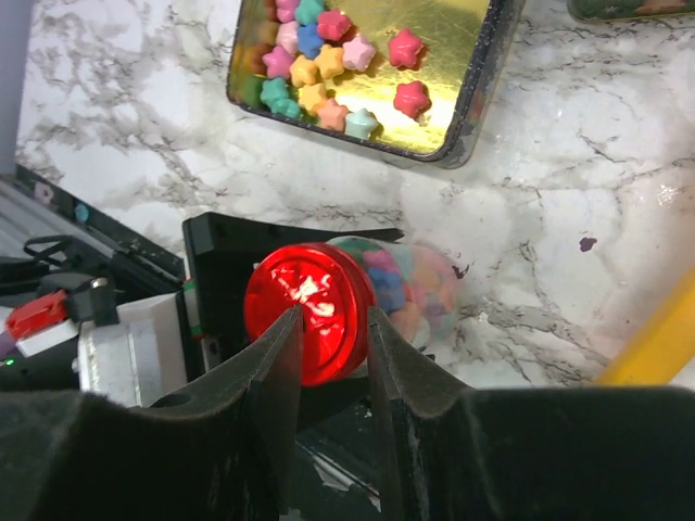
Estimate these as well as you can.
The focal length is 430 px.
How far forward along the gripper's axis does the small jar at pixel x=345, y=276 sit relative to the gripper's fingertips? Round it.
Looking down the gripper's axis, the fingertips are behind the small jar at pixel x=345, y=276 by 3 cm.
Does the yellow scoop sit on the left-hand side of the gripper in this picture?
No
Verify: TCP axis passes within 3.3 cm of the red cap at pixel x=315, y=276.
Yes
